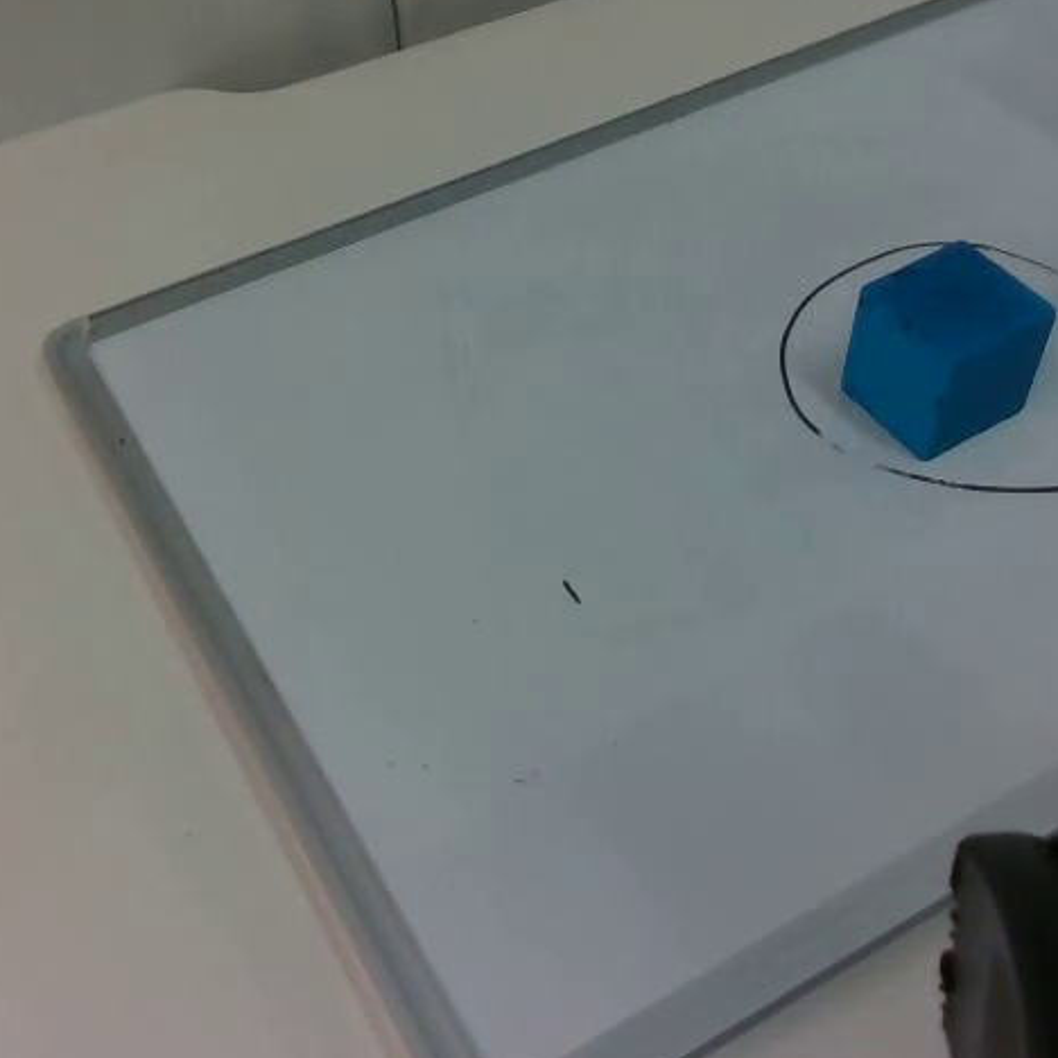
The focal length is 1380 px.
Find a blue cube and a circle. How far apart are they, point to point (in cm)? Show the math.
Blue cube: pixel (943, 349), depth ≈ 48.2 cm
Circle: pixel (986, 475), depth ≈ 51.1 cm
Gap across the image ≈ 4.9 cm
Depth gap = 51.1 - 48.2 = 2.9 cm
Total distance = √(gap across the image² + depth gap²) = √(4.9² + 2.9²) = 5.7 cm
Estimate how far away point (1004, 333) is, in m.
0.485
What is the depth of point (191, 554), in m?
0.510
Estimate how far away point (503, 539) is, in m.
0.506
